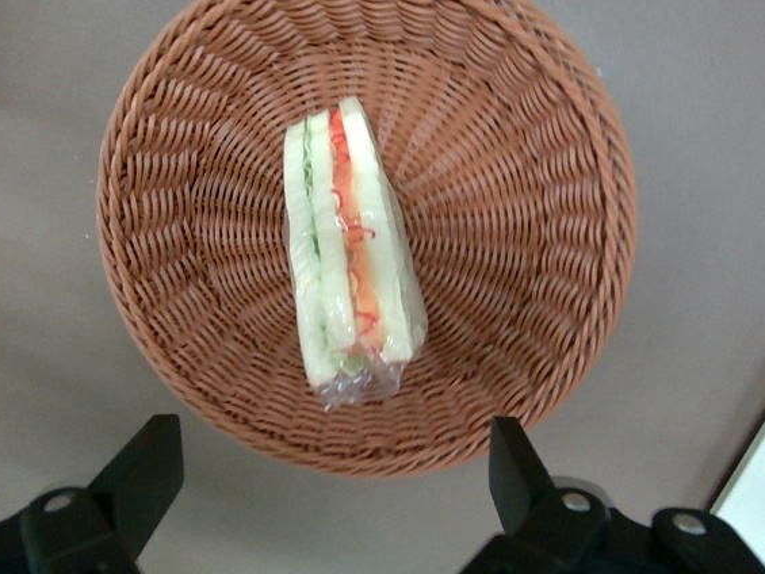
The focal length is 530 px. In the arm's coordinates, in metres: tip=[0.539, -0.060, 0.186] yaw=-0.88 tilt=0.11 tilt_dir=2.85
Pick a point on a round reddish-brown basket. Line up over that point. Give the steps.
Round reddish-brown basket: pixel (497, 126)
Where the gripper would land: (362, 348)
Error right in the picture ≈ 0.067 m
Error up in the picture ≈ 0.092 m
Picture right, in the arm's axes = (cos(yaw), sin(yaw)) = (cos(-0.88), sin(-0.88)) = (0.637, -0.771)
Picture up, in the arm's axes = (-sin(yaw), cos(yaw)) = (0.771, 0.637)
Move = error right × picture right + error up × picture up = 0.067 × (0.637, -0.771) + 0.092 × (0.771, 0.637) = (0.114, 0.007) m
Target = tip + move = (0.539, -0.060) + (0.114, 0.007) = (0.653, -0.053) m
Distance to move = √(0.114² + 0.007²) = 0.114 m
Lined up to begin with (within 0.02 m)? 0.114 ≥ 0.02, so no
